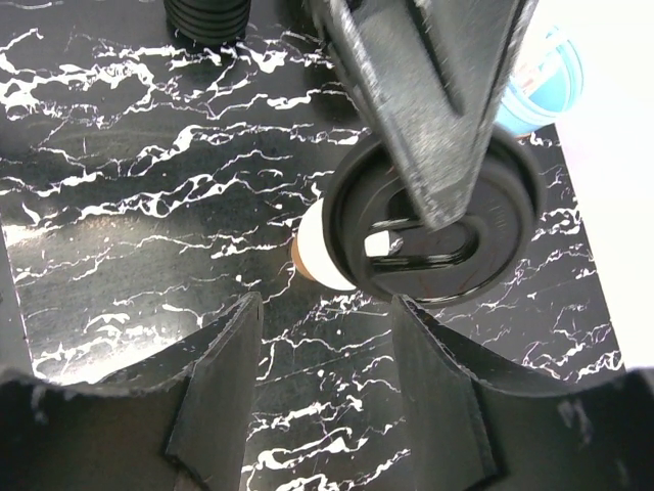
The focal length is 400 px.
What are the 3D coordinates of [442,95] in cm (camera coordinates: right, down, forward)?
(3.4, -4.7, 12.1)

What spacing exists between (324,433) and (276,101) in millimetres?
375

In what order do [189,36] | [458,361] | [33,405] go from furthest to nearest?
[189,36] > [458,361] > [33,405]

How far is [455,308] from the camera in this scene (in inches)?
19.82

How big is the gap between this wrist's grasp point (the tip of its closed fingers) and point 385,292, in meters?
0.030

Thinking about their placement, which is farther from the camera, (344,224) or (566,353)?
(566,353)

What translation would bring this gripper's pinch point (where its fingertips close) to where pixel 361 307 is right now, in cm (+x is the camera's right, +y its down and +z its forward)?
(3.7, 4.7, 31.4)

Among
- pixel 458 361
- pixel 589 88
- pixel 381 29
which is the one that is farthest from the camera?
pixel 589 88

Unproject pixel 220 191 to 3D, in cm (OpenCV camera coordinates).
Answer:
(-11.9, -6.2, 42.9)

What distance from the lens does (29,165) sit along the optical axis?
37.6 cm

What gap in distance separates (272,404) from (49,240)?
27.0 centimetres

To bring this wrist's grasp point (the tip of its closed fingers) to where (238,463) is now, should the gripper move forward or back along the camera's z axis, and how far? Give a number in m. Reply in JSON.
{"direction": "back", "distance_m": 0.039}

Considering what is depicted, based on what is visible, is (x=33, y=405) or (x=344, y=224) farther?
(x=344, y=224)

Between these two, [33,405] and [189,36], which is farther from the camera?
[189,36]

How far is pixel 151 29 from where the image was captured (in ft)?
1.404

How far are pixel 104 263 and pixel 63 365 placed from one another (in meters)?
0.099

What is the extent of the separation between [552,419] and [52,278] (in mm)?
433

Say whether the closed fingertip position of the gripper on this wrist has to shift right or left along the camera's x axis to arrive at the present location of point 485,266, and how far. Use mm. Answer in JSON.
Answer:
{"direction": "right", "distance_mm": 63}

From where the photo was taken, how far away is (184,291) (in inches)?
15.98

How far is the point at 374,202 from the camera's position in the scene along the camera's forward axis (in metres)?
0.142

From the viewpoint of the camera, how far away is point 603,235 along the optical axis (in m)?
0.569

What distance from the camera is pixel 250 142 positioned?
447 millimetres

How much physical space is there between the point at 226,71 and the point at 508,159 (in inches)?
15.47

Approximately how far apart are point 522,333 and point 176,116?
503mm

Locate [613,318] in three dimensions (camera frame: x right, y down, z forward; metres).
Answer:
(0.416, 0.101, 0.583)

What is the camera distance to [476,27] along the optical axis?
11.6 cm

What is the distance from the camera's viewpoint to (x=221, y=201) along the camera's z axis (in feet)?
1.406
